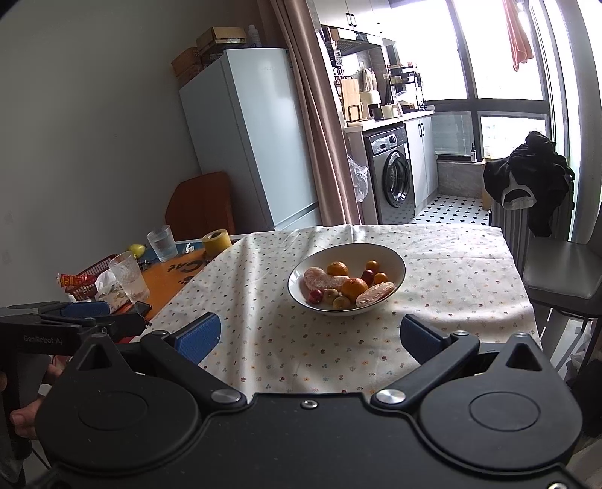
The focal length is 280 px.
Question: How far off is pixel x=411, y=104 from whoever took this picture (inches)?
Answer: ~94.0 in

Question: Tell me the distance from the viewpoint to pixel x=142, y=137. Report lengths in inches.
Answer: ~49.1 in

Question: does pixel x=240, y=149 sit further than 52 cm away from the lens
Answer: Yes

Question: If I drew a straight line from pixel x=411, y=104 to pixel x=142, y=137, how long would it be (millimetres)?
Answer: ~2383 mm

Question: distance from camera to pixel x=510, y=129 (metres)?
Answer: ~2.050 m

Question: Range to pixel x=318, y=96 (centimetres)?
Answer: ~132.1 cm

